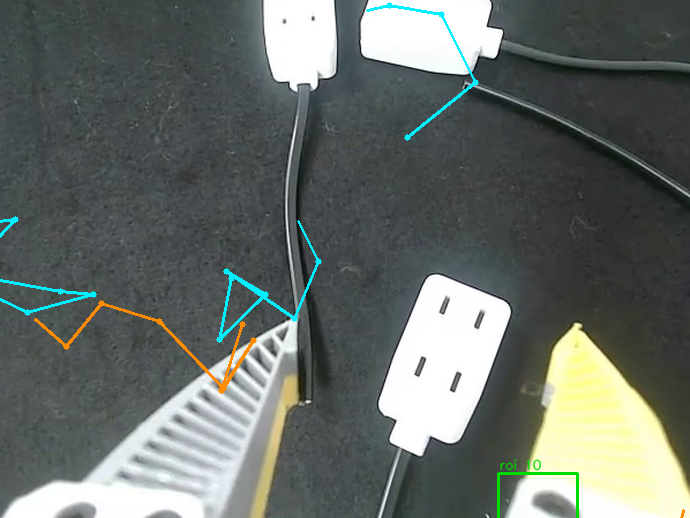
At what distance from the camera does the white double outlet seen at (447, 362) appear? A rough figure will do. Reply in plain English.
Looking through the camera, the white double outlet seen at (447, 362) is about 16 cm away.
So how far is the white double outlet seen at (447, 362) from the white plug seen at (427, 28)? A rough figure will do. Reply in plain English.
A string stretched from the white double outlet seen at (447, 362) to the white plug seen at (427, 28) would measure 13 cm.
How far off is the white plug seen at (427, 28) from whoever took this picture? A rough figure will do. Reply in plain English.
Judging by eye, the white plug seen at (427, 28) is 20 cm from the camera.
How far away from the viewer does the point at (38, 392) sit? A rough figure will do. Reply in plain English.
From the viewpoint of this photo, the point at (38, 392) is 19 cm away.
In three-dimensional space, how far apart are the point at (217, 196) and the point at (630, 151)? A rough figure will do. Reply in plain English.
distance from the point at (217, 196) to the point at (630, 151) is roughly 16 cm
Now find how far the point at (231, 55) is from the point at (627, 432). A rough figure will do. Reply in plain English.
Going straight from the point at (627, 432) to the point at (231, 55) covers 20 cm.
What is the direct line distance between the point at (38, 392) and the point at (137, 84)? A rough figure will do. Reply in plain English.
As the crow flies, the point at (38, 392) to the point at (137, 84) is 13 cm.
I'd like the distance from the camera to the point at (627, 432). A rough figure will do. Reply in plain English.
The distance from the camera to the point at (627, 432) is 9 cm.
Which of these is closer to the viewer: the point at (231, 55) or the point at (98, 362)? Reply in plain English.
Looking at the point at (231, 55) and the point at (98, 362), the camera sits closer to the point at (98, 362).
